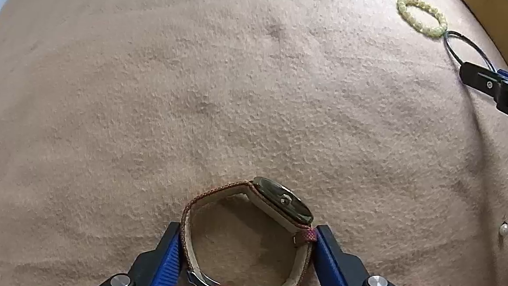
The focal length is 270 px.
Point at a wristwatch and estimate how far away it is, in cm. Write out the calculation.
Location: (268, 195)
Endpoints: (184, 258), (316, 234)
Apparent size = √((316 − 184)² + (258 − 234)²) = 134 px
Real size ≈ 5.4 cm
Depth = focal length × real size ÷ apparent size = 270 × 5.4 ÷ 134 = 10.9 cm
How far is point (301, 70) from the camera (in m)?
0.155
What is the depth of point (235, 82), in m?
0.150
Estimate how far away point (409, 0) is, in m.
0.196
